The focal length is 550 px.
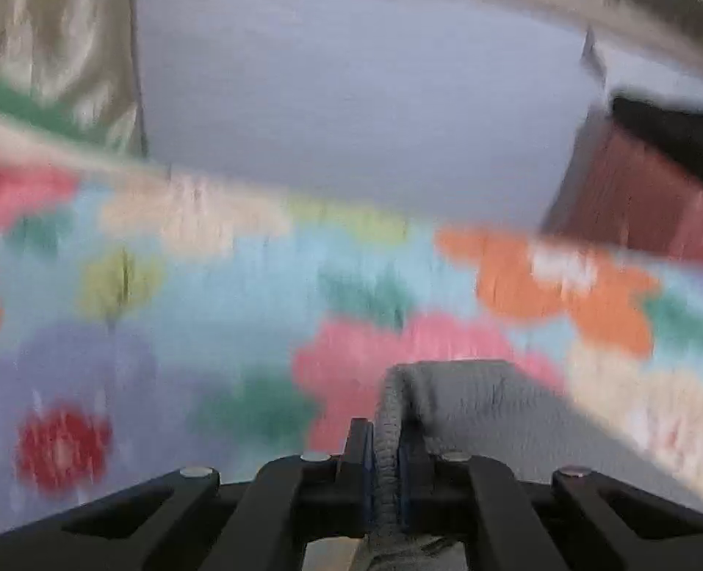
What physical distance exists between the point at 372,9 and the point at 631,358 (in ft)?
1.886

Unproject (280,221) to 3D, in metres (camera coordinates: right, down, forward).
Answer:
(-0.052, -0.047, 0.398)

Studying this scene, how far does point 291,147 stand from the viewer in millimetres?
797

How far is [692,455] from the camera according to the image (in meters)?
0.262

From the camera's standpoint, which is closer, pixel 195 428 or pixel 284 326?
pixel 195 428

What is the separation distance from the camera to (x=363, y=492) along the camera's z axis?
93mm

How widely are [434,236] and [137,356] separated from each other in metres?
0.240

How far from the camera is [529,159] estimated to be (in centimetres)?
77.6

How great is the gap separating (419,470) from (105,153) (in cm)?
39.2

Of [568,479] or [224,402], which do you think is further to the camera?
[224,402]

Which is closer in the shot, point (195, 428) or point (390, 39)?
point (195, 428)

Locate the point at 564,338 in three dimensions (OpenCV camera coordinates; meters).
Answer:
(0.141, 0.035, 0.343)

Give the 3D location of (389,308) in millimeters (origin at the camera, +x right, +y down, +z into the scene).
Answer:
(24, 14, 341)

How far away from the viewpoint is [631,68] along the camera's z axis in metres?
0.682

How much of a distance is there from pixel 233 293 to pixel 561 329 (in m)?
0.216

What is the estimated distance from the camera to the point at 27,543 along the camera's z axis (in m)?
0.063

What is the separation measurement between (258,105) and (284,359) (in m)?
0.572

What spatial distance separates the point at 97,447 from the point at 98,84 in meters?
0.567

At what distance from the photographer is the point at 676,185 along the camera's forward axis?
19.88 inches

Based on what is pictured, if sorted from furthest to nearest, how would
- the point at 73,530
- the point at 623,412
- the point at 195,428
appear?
the point at 623,412 → the point at 195,428 → the point at 73,530

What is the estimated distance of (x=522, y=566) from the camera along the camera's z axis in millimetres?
62

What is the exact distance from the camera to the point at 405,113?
0.758 meters

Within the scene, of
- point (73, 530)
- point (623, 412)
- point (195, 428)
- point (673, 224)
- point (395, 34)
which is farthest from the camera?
point (395, 34)
